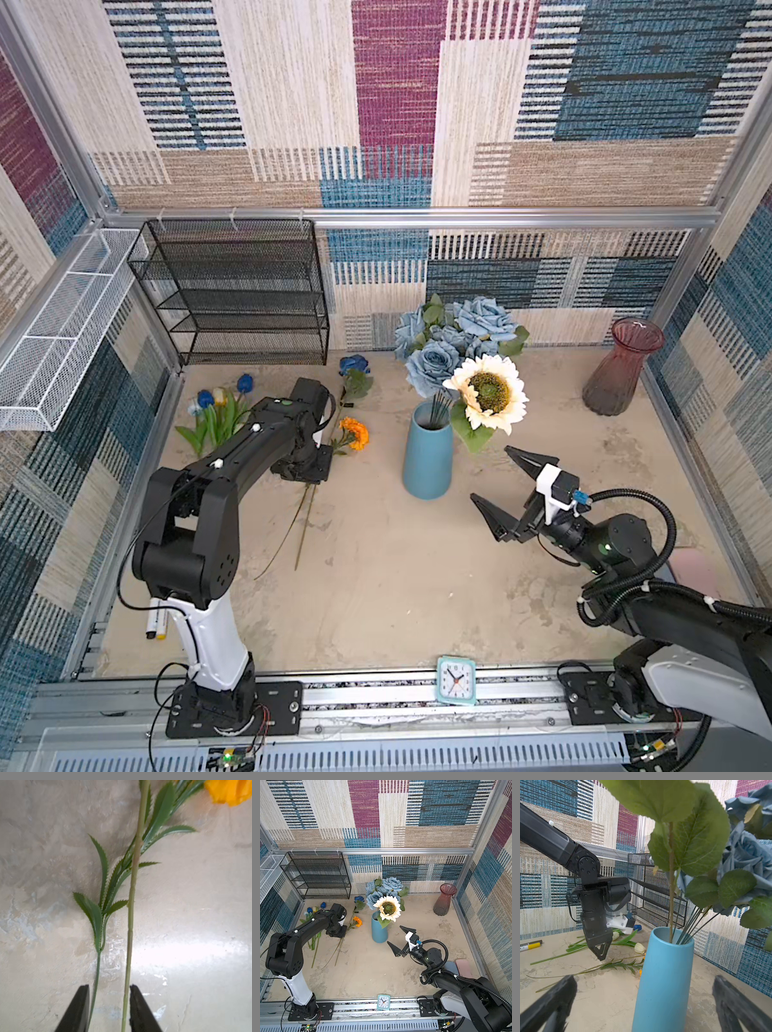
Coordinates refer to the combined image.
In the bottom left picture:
**Question:** Tell the distance of the fingers tips to the leaves seen at x=94, y=913. Tell me briefly.
**Answer:** Around 5.5 cm, I'd say.

